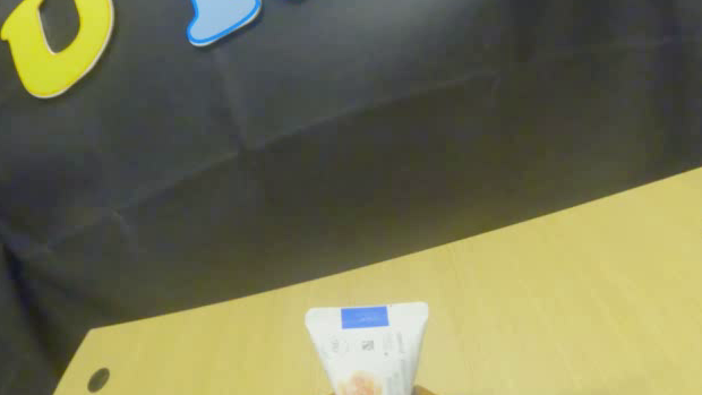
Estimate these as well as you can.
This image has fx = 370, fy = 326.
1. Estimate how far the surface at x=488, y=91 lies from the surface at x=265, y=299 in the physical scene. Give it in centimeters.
39.3
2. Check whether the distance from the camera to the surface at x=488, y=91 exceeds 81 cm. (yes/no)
no
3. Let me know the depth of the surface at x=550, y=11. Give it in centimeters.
33.1
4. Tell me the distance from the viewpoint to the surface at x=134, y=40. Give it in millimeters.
418
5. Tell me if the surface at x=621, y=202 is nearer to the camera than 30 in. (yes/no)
yes
